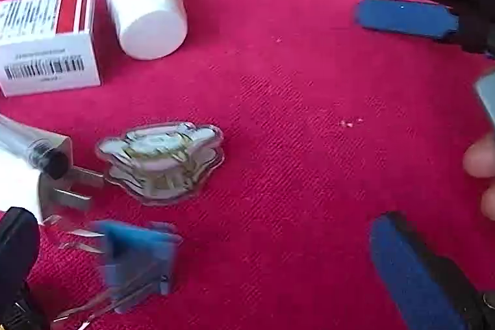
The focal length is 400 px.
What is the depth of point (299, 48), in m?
0.198
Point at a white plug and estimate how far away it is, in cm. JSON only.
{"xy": [15, 178], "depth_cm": 11.5}
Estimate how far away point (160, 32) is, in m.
0.177
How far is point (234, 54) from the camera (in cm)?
19.4
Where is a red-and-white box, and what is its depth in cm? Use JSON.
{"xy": [44, 51], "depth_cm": 15.7}
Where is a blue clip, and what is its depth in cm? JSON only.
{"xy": [138, 256], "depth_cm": 11.2}
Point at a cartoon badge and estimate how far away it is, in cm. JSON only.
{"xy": [161, 158], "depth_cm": 13.1}
